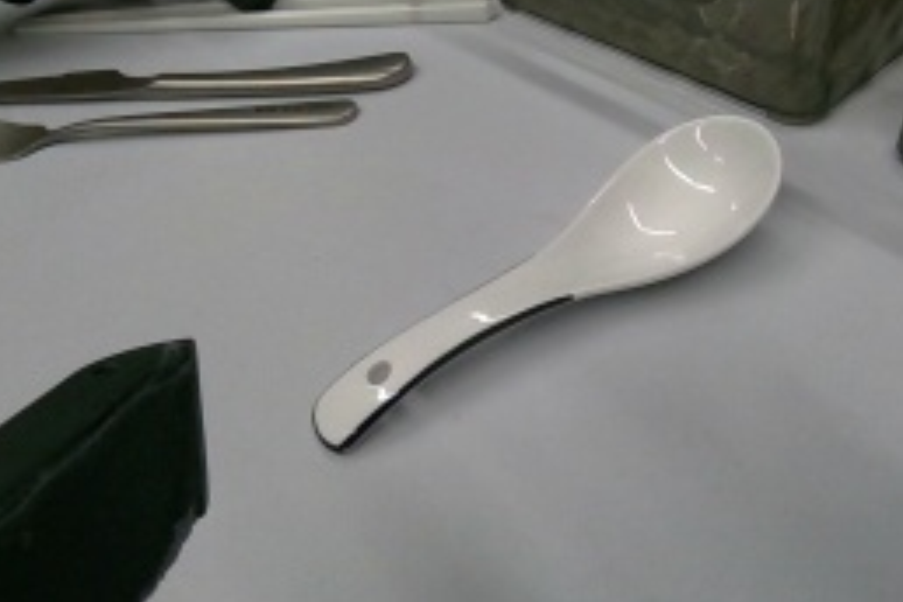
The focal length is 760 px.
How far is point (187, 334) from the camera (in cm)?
21.5
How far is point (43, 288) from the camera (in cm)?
24.1
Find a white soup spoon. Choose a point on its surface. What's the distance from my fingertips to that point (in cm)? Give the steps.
Where the fingertips would meet: at (549, 352), depth ≈ 11.2 cm
White soup spoon: at (572, 267), depth ≈ 19.4 cm
Forward = object depth - fingertip depth = 19.4 - 11.2 = 8.2 cm
Right of the fingertips ≈ 1.2 cm
Down from the fingertips ≈ -1.7 cm
Total distance = √(forward² + right² + down²) = √(8.2² + 1.2² + (-1.7)²) = 8.5 cm
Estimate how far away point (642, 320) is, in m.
0.189
